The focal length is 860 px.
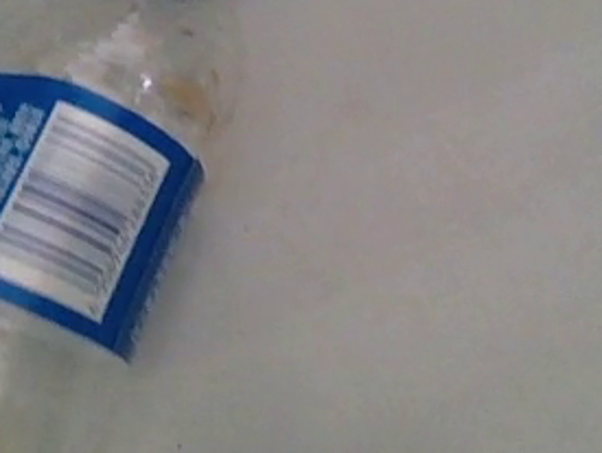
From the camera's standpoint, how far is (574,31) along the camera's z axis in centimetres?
22.5

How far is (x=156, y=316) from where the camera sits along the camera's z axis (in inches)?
7.97

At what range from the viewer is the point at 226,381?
201 millimetres

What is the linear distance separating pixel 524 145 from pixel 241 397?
0.306ft

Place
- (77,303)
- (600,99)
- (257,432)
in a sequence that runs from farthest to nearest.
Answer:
(600,99) > (257,432) > (77,303)

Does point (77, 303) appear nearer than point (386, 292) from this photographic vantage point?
Yes

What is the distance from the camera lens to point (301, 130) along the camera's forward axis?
0.703ft

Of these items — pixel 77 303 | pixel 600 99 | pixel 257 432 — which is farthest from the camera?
pixel 600 99

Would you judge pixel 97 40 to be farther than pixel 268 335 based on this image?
No

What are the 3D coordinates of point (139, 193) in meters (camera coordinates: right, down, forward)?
(-0.030, -0.006, 0.160)

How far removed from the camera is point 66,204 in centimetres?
15.2

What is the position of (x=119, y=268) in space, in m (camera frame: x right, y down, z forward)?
(-0.033, 0.007, 0.158)

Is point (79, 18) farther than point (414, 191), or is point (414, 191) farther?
point (414, 191)

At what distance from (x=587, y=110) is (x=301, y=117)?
0.07 m

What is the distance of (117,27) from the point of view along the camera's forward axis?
0.538ft

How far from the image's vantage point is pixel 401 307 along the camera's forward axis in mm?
207

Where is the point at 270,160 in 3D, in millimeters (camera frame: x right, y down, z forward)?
(-8, -16, 212)

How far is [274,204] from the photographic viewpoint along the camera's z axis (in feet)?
0.69

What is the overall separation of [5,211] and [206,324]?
0.07 m

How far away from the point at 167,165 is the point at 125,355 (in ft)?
0.12

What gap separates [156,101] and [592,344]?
119 mm

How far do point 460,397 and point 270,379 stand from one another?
1.74 inches

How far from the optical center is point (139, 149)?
16.0 centimetres
